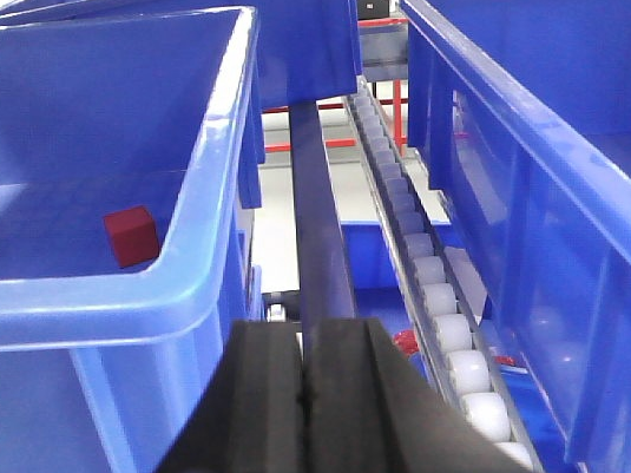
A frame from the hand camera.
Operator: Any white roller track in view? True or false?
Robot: true
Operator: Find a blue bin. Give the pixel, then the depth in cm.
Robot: (197,280), 17.8 cm
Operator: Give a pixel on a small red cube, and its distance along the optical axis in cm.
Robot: (131,235), 48.3 cm
